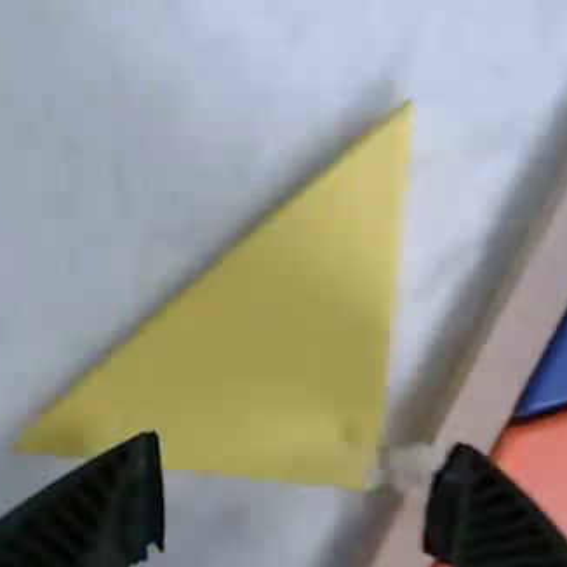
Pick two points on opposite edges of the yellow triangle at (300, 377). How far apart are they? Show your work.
Real size: about 4.7 cm
Endpoints: (209, 272), (374, 463)
Size in pixels = sqrt((374 - 209)^2 + (463 - 272)^2) = 252 px
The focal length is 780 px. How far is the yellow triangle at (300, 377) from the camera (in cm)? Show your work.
Distance from the camera = focal length * real size / size in pixels = 780 * 4.7 / 252 = 14.5 cm
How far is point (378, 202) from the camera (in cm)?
13.6
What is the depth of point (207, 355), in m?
0.147
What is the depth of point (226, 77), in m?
0.137
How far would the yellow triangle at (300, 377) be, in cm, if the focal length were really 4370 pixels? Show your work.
Distance from the camera = focal length * real size / size in pixels = 4370 * 4.7 / 252 = 81.5 cm
